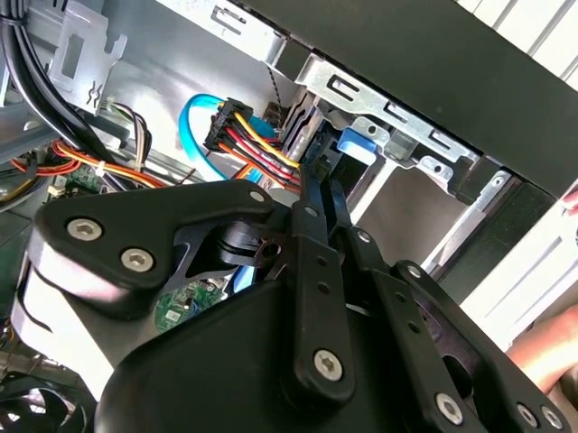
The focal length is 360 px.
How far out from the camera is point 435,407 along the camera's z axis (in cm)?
6.3

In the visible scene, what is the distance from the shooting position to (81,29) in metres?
0.220

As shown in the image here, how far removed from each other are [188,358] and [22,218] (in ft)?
1.160

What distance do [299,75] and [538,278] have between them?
399 millimetres

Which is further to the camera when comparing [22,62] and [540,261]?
[540,261]

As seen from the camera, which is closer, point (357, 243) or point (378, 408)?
point (378, 408)

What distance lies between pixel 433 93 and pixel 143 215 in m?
0.111

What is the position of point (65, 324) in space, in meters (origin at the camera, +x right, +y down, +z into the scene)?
(-0.043, 0.021, 0.069)

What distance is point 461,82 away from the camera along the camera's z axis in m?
0.131

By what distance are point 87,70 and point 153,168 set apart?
10.7 cm

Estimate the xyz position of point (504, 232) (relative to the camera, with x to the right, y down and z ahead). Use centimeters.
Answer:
(9.7, 0.8, 15.8)

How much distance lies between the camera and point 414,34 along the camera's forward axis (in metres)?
0.123

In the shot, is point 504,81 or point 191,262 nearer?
point 191,262

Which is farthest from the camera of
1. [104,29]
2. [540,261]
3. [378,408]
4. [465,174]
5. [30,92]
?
[540,261]

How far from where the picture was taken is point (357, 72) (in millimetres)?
129

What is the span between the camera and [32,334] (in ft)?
0.257

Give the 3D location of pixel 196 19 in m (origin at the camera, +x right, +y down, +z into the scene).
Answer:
(-0.032, -0.068, 0.123)

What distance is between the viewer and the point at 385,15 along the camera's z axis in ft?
0.396

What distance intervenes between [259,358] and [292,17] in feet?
0.354

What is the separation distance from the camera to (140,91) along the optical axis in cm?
29.4

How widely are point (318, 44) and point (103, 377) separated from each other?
0.116 meters

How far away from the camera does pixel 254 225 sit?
108 mm

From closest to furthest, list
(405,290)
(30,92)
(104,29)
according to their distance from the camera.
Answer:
(405,290), (30,92), (104,29)
